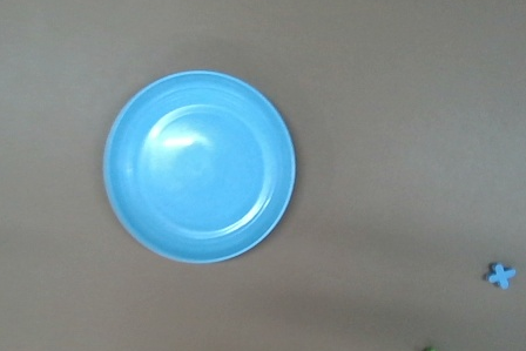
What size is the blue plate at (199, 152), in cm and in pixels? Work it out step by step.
Real size ≈ 20.1 cm
Opposite edges: (132, 234), (267, 98)
Size in the image = √((267 - 132)² + (234 - 98)²) = 192 px
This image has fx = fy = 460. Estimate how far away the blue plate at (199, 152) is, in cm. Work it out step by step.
Depth = focal length × real size / size in the image = 460 × 20.1 / 192 = 48.2 cm
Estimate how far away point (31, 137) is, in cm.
49.9
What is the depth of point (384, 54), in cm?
47.5
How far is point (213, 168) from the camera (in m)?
0.496
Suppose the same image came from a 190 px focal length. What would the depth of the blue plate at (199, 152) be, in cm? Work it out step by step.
Depth = focal length × real size / size in the image = 190 × 20.1 / 192 = 19.9 cm
